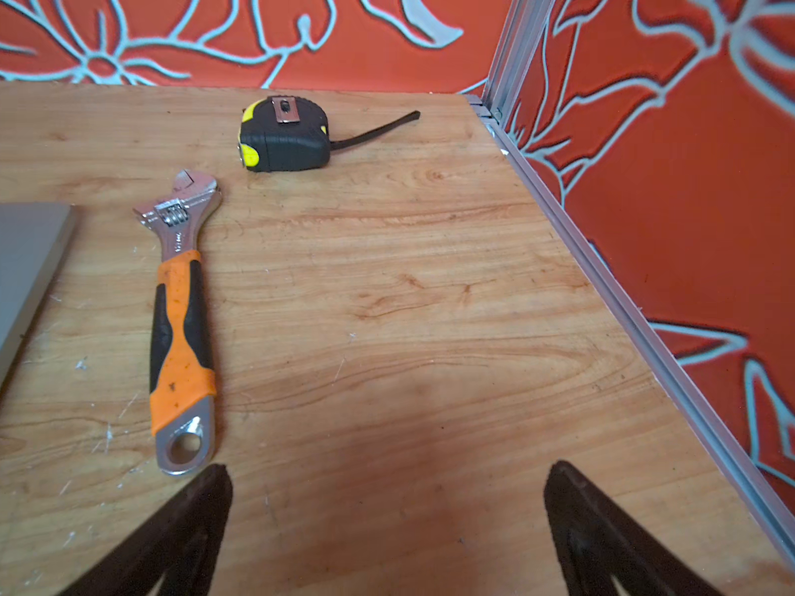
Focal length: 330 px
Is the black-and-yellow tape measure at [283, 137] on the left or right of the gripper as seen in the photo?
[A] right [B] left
[B] left
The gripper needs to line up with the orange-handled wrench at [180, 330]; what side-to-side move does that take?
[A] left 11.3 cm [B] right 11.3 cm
[A] left 11.3 cm
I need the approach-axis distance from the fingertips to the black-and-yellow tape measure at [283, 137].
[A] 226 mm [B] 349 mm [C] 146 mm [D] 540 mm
[A] 226 mm
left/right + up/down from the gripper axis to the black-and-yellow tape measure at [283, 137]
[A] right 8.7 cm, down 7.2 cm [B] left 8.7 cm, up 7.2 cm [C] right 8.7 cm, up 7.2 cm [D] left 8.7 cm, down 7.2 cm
[B] left 8.7 cm, up 7.2 cm
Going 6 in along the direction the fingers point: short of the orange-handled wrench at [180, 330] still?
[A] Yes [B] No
[B] No
